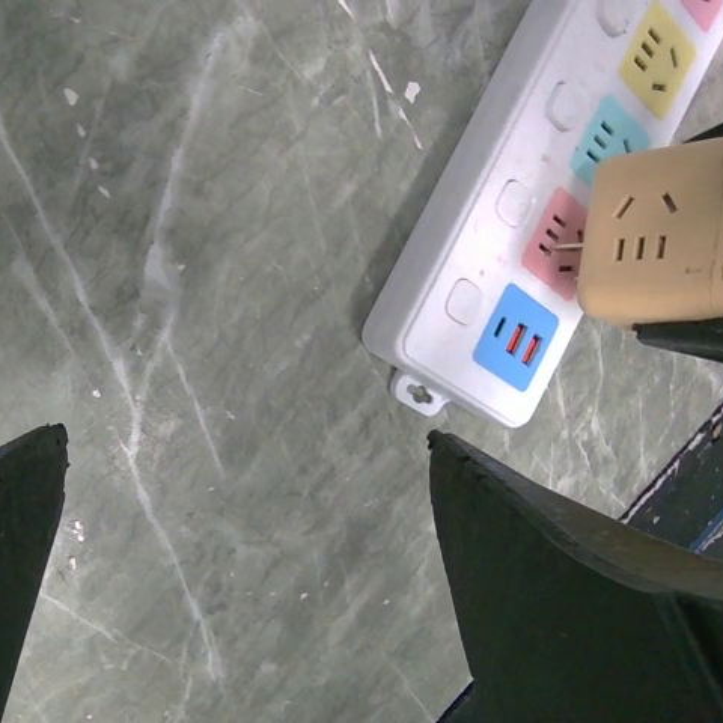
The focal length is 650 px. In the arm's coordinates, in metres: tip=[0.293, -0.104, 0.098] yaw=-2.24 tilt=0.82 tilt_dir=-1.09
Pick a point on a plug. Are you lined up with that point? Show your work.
Plug: at (711, 210)
Spot straight below the gripper: (154, 377)
Gap right in the picture ≈ 0.147 m
Gap up in the picture ≈ 0.058 m
Picture right, in the arm's axes = (cos(yaw), sin(yaw)) = (cos(-2.24), sin(-2.24)) = (-0.620, -0.784)
Picture up, in the arm's axes = (-sin(yaw), cos(yaw)) = (0.784, -0.620)
Move = gap right × picture right + gap up × picture up = 0.147 × (-0.620, -0.784) + 0.058 × (0.784, -0.620) = (-0.046, -0.151) m
Goal = tip + move = (0.293, -0.104) + (-0.046, -0.151) = (0.247, -0.255) m
Length of the move = √((-0.046)² + (-0.151)²) = 0.158 m
Lined up (within 0.02 m)? 0.158 ≥ 0.02, so no
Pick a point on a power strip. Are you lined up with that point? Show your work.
Power strip: at (604, 64)
Spot straight below the gripper: (154, 377)
Gap right in the picture ≈ 0.168 m
Gap up in the picture ≈ 0.118 m
Picture right, in the arm's axes = (cos(yaw), sin(yaw)) = (cos(-2.24), sin(-2.24)) = (-0.620, -0.784)
Picture up, in the arm's axes = (-sin(yaw), cos(yaw)) = (0.784, -0.620)
Move = gap right × picture right + gap up × picture up = 0.168 × (-0.620, -0.784) + 0.118 × (0.784, -0.620) = (-0.012, -0.205) m
Goal = tip + move = (0.293, -0.104) + (-0.012, -0.205) = (0.281, -0.309) m
Length of the move = √((-0.012)² + (-0.205)²) = 0.205 m
Lined up (within 0.02 m)? 0.205 ≥ 0.02, so no
